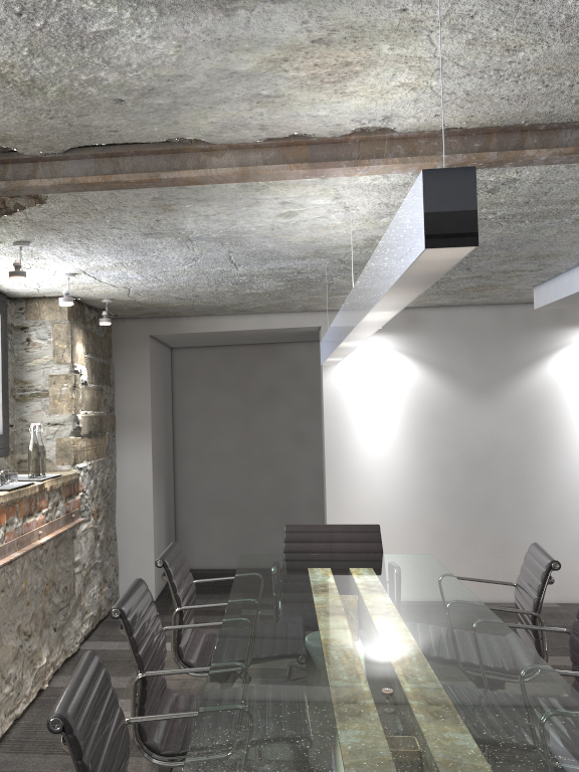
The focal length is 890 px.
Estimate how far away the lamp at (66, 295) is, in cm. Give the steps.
Endpoints: (68, 272), (66, 307)
Actual size ≈ 18.2 cm
Size in the image = √((68 - 66)² + (307 - 272)²) = 35 px
Distance = focal length × actual size / size in the image = 890 × 18.2 / 35 = 462.8 cm
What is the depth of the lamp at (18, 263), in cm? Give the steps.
Endpoints: (21, 240), (16, 281)
Actual size ≈ 17.8 cm
Size in the image = √((21 - 16)² + (281 - 240)²) = 41 px
Distance = focal length × actual size / size in the image = 890 × 17.8 / 41 = 386.4 cm
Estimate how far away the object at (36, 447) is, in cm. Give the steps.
Endpoints: (37, 423), (37, 477)
Actual size ≈ 29.2 cm
Size in the image = 477 - 423 = 54 px
Distance = focal length × actual size / size in the image = 890 × 29.2 / 54 = 481.3 cm
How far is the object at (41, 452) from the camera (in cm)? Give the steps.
Endpoints: (40, 423), (43, 476)
Actual size ≈ 29.3 cm
Size in the image = √((43 - 40)² + (476 - 423)²) = 53 px
Distance = focal length × actual size / size in the image = 890 × 29.3 / 53 = 492.0 cm
